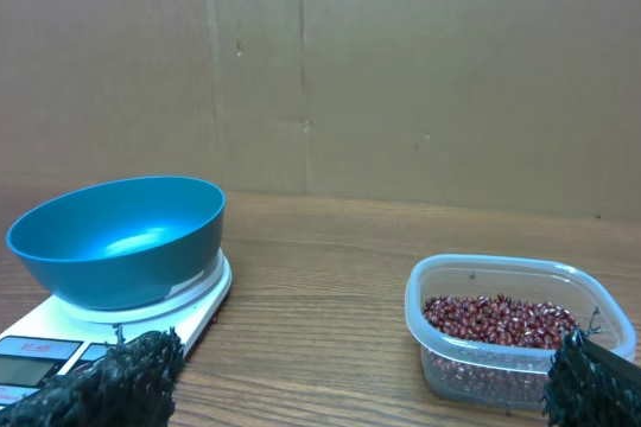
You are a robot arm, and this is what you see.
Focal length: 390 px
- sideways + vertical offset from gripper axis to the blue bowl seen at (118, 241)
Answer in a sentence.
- Move 0.27 m to the left and 0.12 m down.
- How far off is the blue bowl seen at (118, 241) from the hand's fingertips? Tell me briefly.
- Estimated at 0.40 m.
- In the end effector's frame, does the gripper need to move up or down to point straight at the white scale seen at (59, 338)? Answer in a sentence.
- Move the gripper down.
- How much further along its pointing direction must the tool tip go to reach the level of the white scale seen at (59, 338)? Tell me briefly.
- Approx. 0.17 m.
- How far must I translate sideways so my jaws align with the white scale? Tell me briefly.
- From here, 0.25 m to the left.
